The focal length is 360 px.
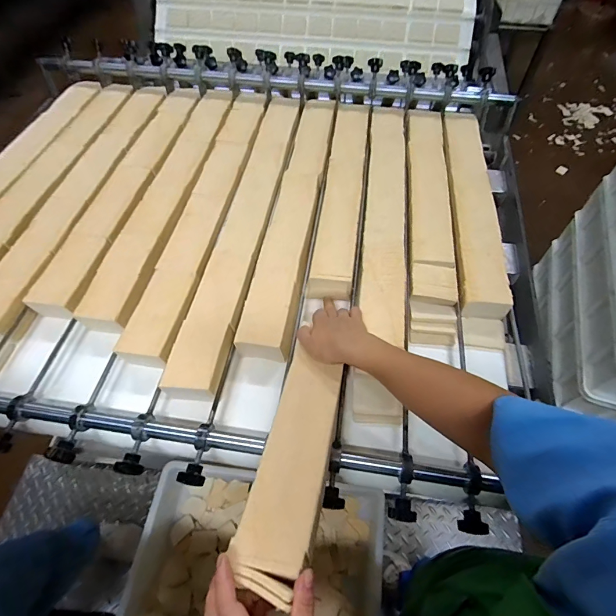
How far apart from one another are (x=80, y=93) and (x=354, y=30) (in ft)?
2.874

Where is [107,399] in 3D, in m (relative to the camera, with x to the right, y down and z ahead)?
(-0.310, 0.144, 0.580)

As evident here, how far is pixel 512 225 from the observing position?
736mm

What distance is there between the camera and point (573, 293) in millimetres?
1016

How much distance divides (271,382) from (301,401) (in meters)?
0.131

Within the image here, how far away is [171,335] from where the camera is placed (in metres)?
0.592

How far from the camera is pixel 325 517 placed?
3.580ft

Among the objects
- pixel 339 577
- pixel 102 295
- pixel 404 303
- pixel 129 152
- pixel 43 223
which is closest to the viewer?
pixel 404 303

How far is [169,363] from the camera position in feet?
1.867

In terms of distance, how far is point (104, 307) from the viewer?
0.626m

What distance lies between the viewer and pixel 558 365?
3.184 feet

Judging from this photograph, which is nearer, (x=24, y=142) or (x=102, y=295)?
(x=102, y=295)

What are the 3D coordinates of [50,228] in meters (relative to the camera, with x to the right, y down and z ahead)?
(-0.493, -0.152, 0.732)

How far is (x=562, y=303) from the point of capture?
41.81 inches

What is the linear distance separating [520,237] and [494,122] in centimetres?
52.2

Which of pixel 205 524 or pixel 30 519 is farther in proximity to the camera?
pixel 30 519

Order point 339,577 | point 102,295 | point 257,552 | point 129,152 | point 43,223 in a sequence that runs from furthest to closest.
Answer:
1. point 339,577
2. point 129,152
3. point 43,223
4. point 102,295
5. point 257,552

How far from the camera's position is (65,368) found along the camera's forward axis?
2.025 feet

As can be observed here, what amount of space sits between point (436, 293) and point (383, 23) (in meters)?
1.128

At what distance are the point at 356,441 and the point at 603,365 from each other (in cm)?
67.5

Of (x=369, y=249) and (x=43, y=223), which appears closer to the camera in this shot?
(x=369, y=249)

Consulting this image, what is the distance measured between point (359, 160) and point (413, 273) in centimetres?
31.9

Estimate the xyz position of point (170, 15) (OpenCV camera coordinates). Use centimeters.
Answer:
(-48.3, -103.9, 133.8)
